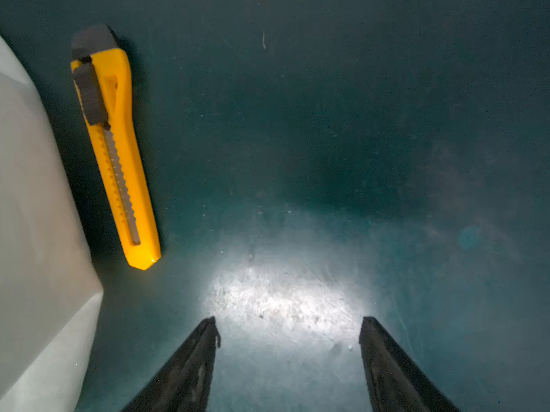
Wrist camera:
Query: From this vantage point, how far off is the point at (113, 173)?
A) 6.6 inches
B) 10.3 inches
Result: A) 6.6 inches
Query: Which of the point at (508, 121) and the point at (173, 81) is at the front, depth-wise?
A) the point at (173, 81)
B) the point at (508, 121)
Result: B) the point at (508, 121)
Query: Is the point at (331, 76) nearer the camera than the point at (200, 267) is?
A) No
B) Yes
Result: B) Yes
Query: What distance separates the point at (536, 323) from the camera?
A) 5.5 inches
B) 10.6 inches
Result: A) 5.5 inches
